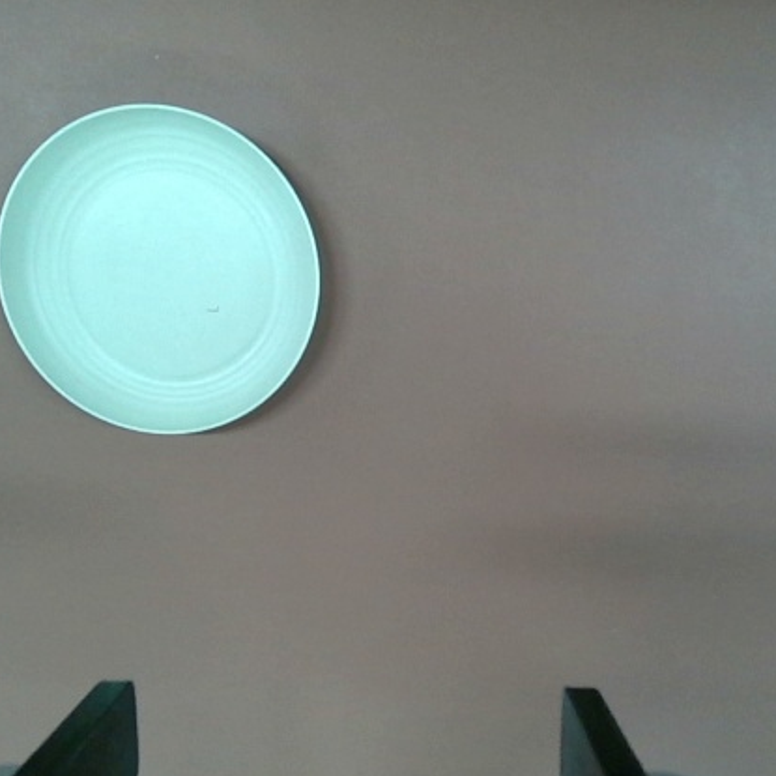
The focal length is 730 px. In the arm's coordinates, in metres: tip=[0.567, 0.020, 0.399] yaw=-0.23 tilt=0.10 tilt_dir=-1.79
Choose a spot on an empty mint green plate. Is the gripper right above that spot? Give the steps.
Empty mint green plate: at (156, 270)
Going straight down, the gripper lands at: (382, 402)
Offset right in the picture ≈ -0.163 m
Offset up in the picture ≈ 0.100 m
Picture right, in the arm's axes = (cos(yaw), sin(yaw)) = (cos(-0.23), sin(-0.23)) = (0.974, -0.228)
Picture up, in the arm's axes = (-sin(yaw), cos(yaw)) = (0.228, 0.974)
Move = offset right × picture right + offset up × picture up = -0.163 × (0.974, -0.228) + 0.100 × (0.228, 0.974) = (-0.136, 0.135) m
Goal = tip + move = (0.567, 0.020) + (-0.136, 0.135) = (0.431, 0.155) m
Distance to move = √((-0.136)² + 0.135²) = 0.192 m
Lined up (within 0.02 m)? 0.192 ≥ 0.02, so no
